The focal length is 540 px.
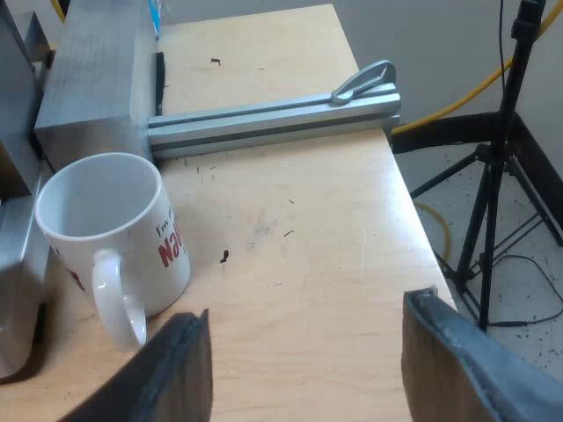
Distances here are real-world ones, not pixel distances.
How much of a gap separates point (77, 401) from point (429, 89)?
1324 mm

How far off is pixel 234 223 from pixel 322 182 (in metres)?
0.09

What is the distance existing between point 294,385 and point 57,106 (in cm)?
29.6

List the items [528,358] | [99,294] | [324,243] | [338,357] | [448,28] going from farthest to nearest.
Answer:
[448,28] > [528,358] > [324,243] > [338,357] > [99,294]

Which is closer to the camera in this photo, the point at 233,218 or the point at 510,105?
the point at 233,218

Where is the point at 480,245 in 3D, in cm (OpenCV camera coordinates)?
(41.9, 5.5, 118.5)

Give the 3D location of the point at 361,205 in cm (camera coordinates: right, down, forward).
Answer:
(6.2, -1.3, 46.0)

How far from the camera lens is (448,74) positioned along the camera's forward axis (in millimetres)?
1447

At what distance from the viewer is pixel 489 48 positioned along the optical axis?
4.611 ft

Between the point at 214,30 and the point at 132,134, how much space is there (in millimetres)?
290

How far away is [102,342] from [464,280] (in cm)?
99.6

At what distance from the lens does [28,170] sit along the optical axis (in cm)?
42.3

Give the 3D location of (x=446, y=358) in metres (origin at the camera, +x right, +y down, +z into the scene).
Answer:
(0.028, 0.025, 0.098)

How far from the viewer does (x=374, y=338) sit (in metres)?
0.37

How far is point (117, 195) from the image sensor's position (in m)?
0.40

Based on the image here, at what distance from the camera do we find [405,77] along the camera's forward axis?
4.714ft

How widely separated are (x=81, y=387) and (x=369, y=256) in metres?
0.23

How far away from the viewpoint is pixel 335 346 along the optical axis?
1.217 ft

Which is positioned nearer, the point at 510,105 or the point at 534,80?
the point at 510,105

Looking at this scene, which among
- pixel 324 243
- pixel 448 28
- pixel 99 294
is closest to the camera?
pixel 99 294

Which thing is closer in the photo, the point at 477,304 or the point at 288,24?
the point at 288,24

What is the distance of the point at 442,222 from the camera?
145.1 cm

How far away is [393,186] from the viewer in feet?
1.55
